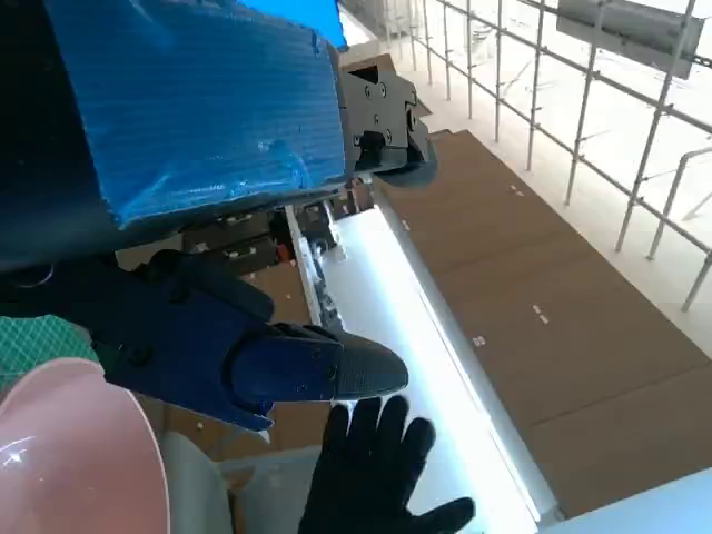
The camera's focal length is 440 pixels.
Prompt: Which is the closer of the two, point (461, 39) or point (503, 239)?
Response: Point (503, 239).

Prompt: Which is the closer of the two, point (563, 366) or point (446, 258)?
Response: Point (563, 366).

Prompt: Which is the closer of the two, point (574, 236) or point (549, 438)?
Response: Point (549, 438).

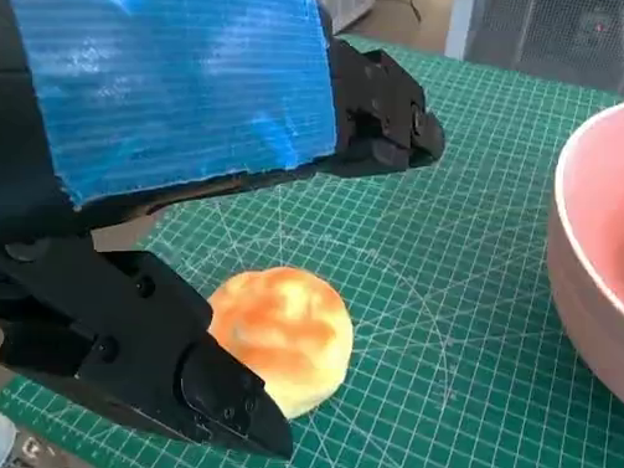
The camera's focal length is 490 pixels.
Prompt: Which is the closer of the two, point (593, 304) or point (186, 453)?
Response: Point (593, 304).

Prompt: Which is the closer of the two, point (479, 282) or point (414, 181)?
Response: Point (479, 282).

Prompt: Which is the closer of the two, point (377, 261) or point (227, 304)?
Response: Point (227, 304).

